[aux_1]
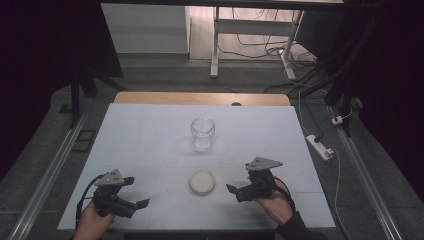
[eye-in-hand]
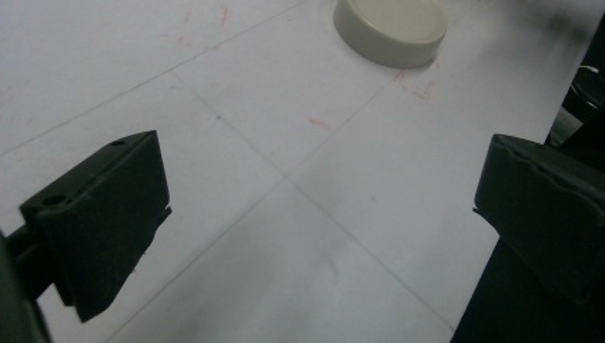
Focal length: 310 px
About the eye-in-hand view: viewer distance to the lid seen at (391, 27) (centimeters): 21.2
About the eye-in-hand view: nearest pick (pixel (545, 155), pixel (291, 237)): pixel (545, 155)
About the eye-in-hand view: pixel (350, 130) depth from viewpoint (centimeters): 18.6
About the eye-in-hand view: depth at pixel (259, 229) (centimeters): 14.5
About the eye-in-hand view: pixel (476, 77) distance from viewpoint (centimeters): 24.1
